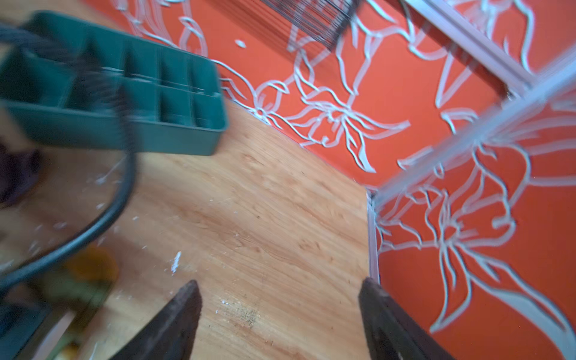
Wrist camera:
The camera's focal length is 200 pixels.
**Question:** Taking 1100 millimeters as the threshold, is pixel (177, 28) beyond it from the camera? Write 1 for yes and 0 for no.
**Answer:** 0

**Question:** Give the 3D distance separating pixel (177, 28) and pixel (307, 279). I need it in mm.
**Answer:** I'd say 660 millimeters.

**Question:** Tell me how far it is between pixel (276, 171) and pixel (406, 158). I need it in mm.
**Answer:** That's roughly 378 millimeters.

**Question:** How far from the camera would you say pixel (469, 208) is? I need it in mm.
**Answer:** 404 millimeters.

